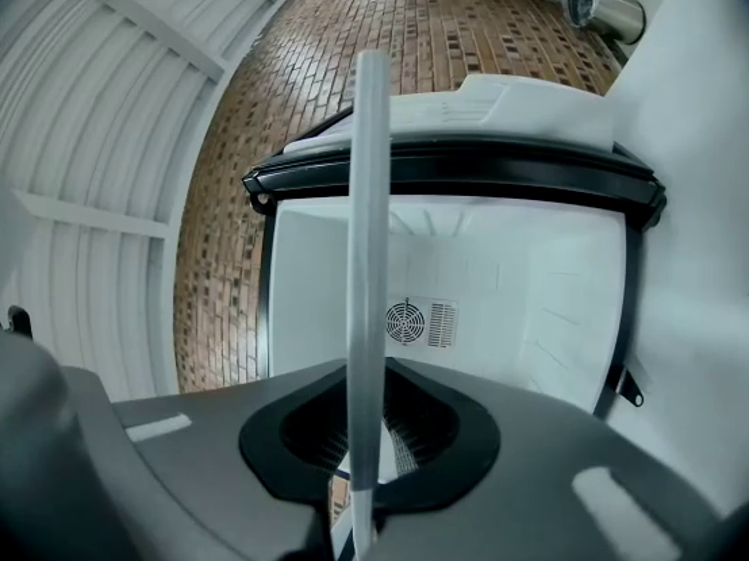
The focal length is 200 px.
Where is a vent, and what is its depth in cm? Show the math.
Position in the image: (404, 319)
Endpoints: (396, 305), (414, 341)
Size in pixels = √((414 - 396)² + (341 - 305)²) = 40 px
True size ≈ 8.5 cm
Depth = focal length · true size / size in pixels = 200 · 8.5 / 40 = 42.5 cm
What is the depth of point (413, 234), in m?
0.394
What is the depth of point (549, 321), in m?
0.256
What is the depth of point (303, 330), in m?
0.305
